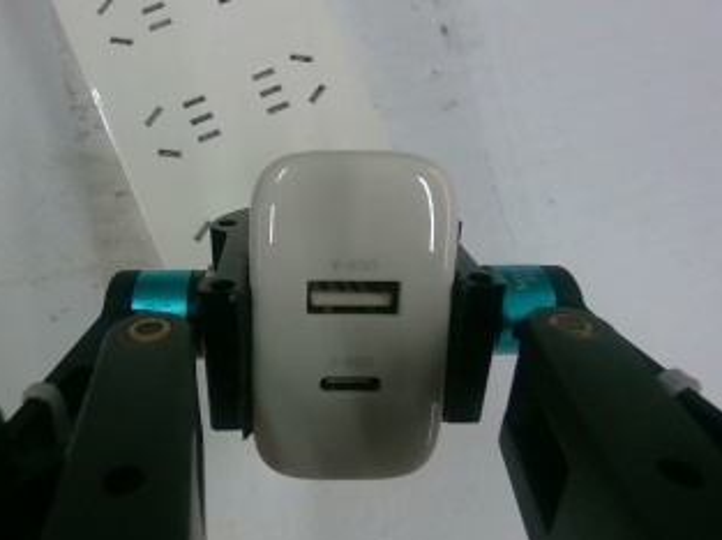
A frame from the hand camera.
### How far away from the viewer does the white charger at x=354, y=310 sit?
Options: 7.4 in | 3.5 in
3.5 in

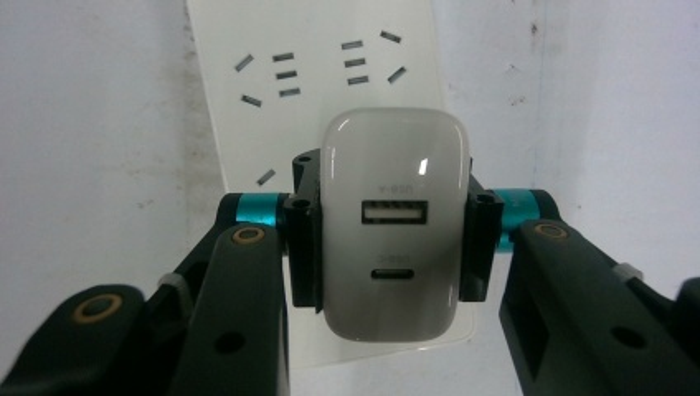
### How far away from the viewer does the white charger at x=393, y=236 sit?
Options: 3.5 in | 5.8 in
3.5 in

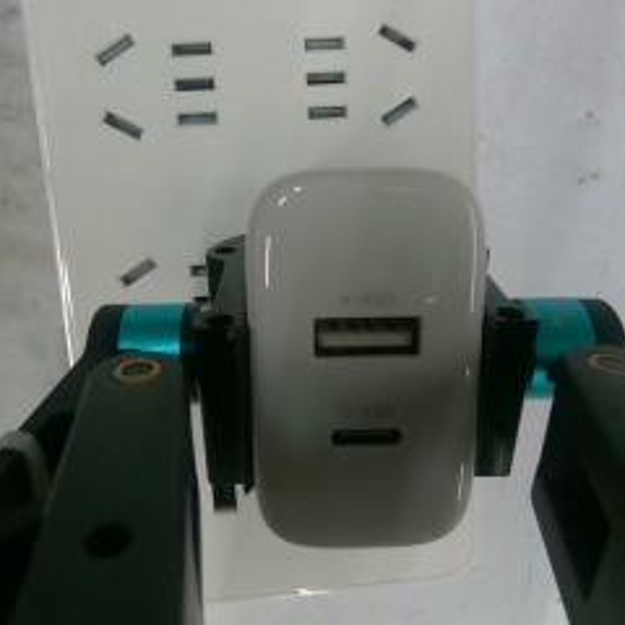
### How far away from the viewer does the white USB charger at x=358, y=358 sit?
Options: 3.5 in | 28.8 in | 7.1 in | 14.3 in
3.5 in

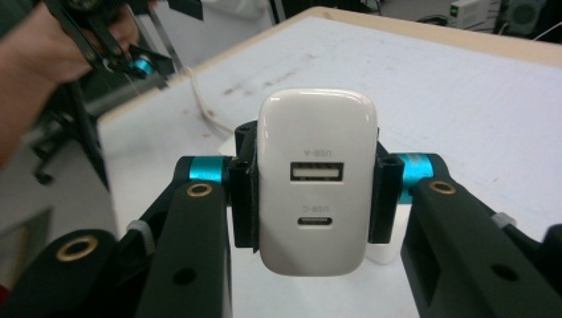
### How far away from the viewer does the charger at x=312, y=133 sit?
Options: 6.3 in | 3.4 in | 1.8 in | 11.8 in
3.4 in

